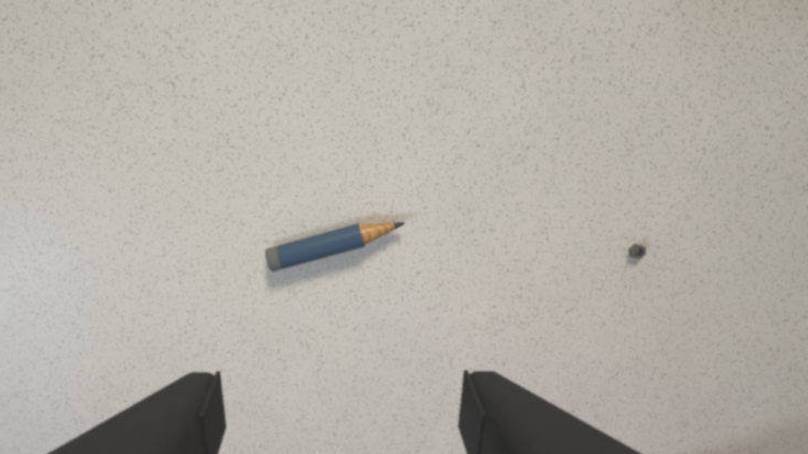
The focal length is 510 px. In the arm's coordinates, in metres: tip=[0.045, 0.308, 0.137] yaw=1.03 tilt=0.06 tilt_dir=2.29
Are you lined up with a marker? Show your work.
Marker: pixel (325, 244)
Where the gripper would land: (335, 202)
Gap right in the picture ≈ -0.007 m
Gap up in the picture ≈ -0.025 m
Picture right, in the arm's axes = (cos(yaw), sin(yaw)) = (cos(1.03), sin(1.03)) = (0.515, 0.857)
Picture up, in the arm's axes = (-sin(yaw), cos(yaw)) = (-0.857, 0.515)
Move = gap right × picture right + gap up × picture up = -0.007 × (0.515, 0.857) + (-0.025) × (-0.857, 0.515) = (0.018, -0.019) m
Goal = tip + move = (0.045, 0.308) + (0.018, -0.019) = (0.063, 0.289) m
Length of the move = √(0.018² + (-0.019)²) = 0.026 m
Lined up (within 0.02 m)? 0.026 ≥ 0.02, so no
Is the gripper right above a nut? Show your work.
Nut: pixel (639, 253)
Where the gripper would land: (335, 202)
Gap right in the picture ≈ 0.219 m
Gap up in the picture ≈ -0.038 m
Picture right, in the arm's axes = (cos(yaw), sin(yaw)) = (cos(1.03), sin(1.03)) = (0.515, 0.857)
Picture up, in the arm's axes = (-sin(yaw), cos(yaw)) = (-0.857, 0.515)
Move = gap right × picture right + gap up × picture up = 0.219 × (0.515, 0.857) + (-0.038) × (-0.857, 0.515) = (0.145, 0.168) m
Goal = tip + move = (0.045, 0.308) + (0.145, 0.168) = (0.190, 0.476) m
Length of the move = √(0.145² + 0.168²) = 0.222 m
Lined up (within 0.02 m)? 0.222 ≥ 0.02, so no
